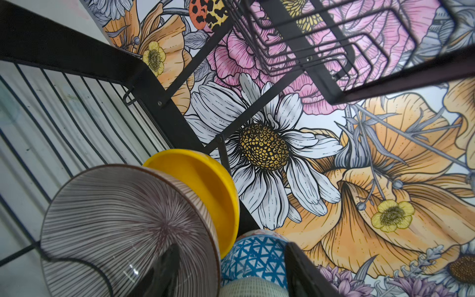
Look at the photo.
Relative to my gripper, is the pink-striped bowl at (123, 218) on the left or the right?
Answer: Left
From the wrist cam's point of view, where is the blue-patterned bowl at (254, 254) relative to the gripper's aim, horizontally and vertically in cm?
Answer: 2.4 centimetres to the right, then 7.6 centimetres down
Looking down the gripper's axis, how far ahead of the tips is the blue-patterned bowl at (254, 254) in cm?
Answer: About 5.2 centimetres
